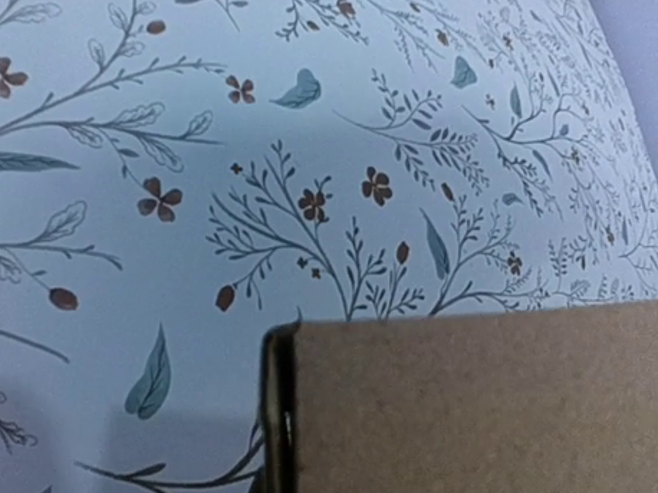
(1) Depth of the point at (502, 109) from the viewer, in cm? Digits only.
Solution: 29.3
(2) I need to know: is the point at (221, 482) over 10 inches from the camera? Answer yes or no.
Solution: no
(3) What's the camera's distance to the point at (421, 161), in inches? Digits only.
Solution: 8.8
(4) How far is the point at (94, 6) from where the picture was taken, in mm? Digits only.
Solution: 139
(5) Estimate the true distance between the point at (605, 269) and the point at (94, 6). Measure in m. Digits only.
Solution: 0.379
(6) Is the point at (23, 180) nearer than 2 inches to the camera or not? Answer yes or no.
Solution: no
